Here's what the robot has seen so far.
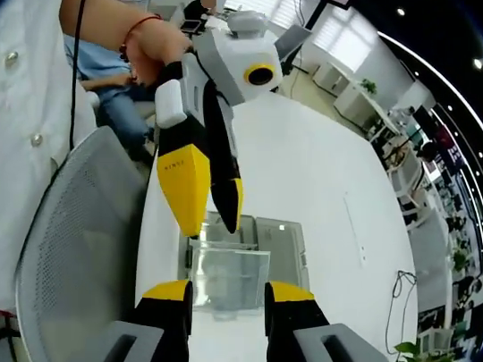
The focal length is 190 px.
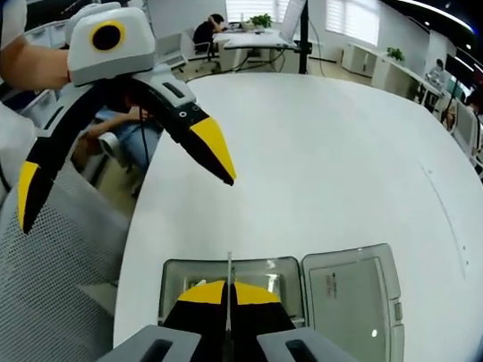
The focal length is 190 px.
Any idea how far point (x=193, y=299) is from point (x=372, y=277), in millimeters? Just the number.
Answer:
178
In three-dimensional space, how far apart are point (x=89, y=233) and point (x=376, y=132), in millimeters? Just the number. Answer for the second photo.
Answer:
568
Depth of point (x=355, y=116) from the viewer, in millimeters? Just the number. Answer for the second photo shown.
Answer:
394
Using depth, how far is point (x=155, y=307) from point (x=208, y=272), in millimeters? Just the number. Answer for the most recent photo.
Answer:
77
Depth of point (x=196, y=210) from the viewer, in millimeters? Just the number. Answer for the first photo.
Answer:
96
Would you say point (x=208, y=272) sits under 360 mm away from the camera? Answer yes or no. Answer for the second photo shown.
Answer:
Yes.
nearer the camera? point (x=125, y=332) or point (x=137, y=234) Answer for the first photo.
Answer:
point (x=125, y=332)
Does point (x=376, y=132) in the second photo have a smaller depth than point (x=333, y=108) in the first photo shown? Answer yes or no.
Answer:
Yes.
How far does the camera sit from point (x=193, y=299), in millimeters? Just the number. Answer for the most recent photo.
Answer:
75
